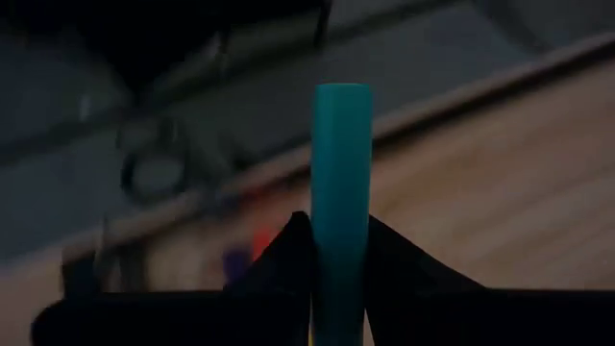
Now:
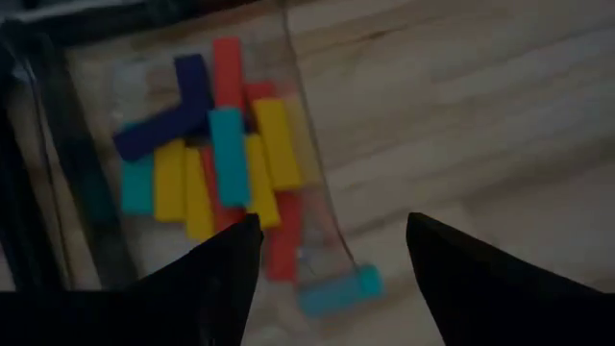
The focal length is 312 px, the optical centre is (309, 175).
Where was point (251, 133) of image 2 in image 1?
hidden
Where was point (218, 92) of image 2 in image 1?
hidden
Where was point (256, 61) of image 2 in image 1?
hidden
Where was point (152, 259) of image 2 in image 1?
out of view
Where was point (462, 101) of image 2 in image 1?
[480, 261]
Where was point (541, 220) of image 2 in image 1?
out of view
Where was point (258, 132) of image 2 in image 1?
hidden
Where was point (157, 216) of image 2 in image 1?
out of view
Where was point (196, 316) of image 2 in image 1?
on the gripper
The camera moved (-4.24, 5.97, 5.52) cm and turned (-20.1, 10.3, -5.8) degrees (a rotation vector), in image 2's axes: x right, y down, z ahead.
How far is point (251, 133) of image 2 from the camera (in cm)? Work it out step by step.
Same point in image 1: hidden, so can't triangulate
Estimated depth ≈ 25.9 cm
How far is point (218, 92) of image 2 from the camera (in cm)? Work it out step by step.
Same point in image 1: hidden, so can't triangulate
Estimated depth ≈ 26.7 cm
